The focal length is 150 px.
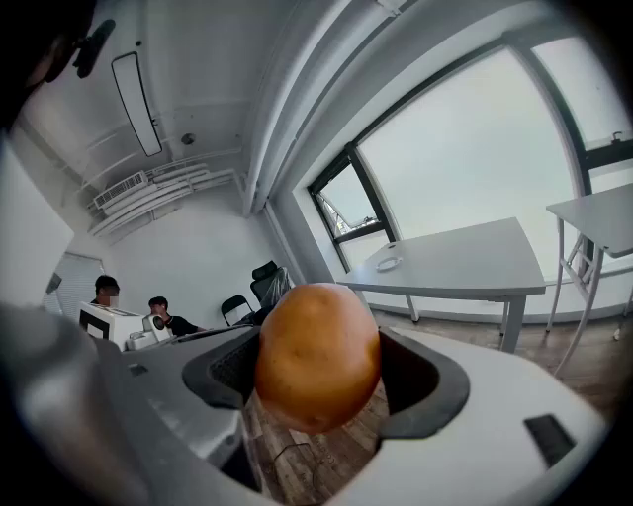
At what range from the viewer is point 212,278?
2.260 m

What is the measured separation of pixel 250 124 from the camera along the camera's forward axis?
1.662 metres

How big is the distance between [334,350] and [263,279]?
6.402 feet

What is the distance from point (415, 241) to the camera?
0.878 meters

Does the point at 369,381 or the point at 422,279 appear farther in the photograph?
the point at 422,279

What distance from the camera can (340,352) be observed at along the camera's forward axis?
0.070m

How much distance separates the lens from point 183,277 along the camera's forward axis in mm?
2029

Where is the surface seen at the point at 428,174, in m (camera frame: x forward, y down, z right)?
(0.956, -0.638, 0.882)

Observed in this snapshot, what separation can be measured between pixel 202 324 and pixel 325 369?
3.054 meters

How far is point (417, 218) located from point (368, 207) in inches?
25.76

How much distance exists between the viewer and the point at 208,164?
2135 millimetres

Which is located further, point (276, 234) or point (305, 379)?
point (276, 234)

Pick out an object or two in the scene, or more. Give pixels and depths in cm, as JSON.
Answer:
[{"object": "brownish-orange potato", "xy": [318, 354], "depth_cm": 6.9}]

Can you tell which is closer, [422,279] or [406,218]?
[422,279]

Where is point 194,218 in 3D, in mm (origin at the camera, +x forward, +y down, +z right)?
(2197, -630, -2216)

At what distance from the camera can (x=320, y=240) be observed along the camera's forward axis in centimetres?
210.2

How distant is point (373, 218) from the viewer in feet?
5.894

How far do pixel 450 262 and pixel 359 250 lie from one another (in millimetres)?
1513
